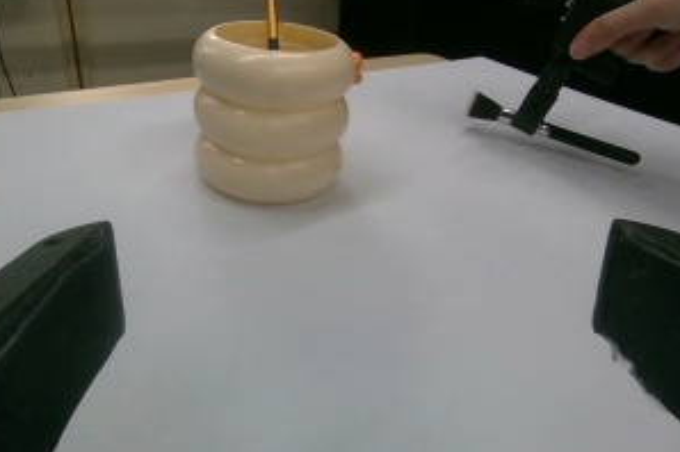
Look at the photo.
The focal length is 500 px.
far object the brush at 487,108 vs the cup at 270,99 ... brush
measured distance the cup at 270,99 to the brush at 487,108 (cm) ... 26.4
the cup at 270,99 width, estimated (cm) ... 9.6
